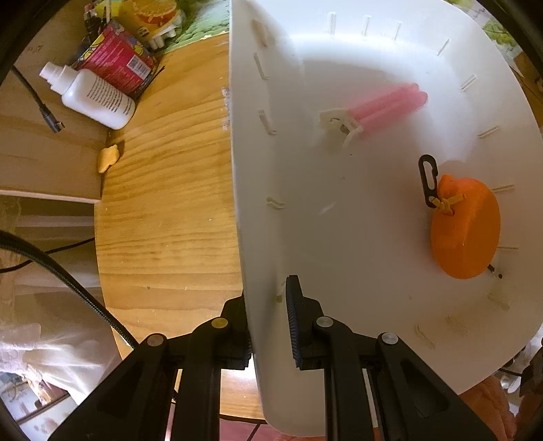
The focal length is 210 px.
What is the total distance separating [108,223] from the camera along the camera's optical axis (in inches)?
12.30

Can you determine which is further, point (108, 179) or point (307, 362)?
point (108, 179)

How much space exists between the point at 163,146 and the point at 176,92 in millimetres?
112

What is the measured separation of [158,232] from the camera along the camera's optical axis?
29.4 centimetres

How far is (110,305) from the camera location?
1.008 feet

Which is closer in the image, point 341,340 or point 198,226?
point 341,340

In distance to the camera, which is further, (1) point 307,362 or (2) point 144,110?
(2) point 144,110

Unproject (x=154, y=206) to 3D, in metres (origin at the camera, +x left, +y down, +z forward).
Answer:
(0.184, -0.023, 0.297)

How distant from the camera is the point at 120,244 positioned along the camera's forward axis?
30.5cm

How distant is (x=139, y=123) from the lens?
0.314m

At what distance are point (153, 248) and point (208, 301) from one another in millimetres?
120

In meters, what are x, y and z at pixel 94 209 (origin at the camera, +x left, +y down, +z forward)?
(0.366, -0.026, 0.323)

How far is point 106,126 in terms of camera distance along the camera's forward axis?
0.968 ft

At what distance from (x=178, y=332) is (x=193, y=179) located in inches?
9.54

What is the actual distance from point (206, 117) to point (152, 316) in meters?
0.337

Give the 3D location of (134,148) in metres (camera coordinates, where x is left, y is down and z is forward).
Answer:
(0.248, -0.134, 0.311)

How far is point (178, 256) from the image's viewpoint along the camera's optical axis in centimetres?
28.7

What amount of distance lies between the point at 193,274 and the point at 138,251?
111mm

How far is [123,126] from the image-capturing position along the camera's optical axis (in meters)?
0.318

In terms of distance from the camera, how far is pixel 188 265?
28.4 centimetres

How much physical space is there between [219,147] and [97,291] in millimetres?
514
